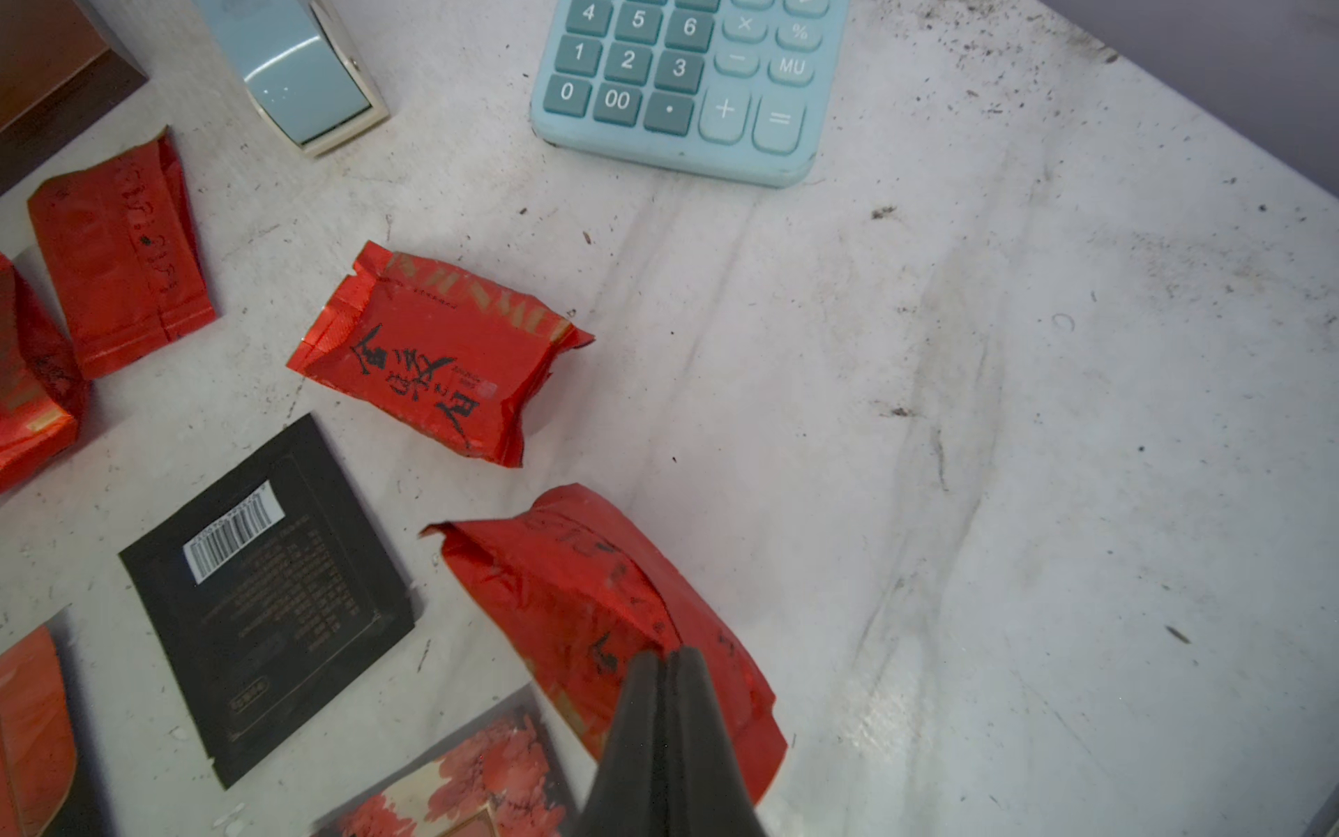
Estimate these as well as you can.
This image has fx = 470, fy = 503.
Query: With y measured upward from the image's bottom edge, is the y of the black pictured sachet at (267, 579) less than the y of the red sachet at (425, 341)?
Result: yes
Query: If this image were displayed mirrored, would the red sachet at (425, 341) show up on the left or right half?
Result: right
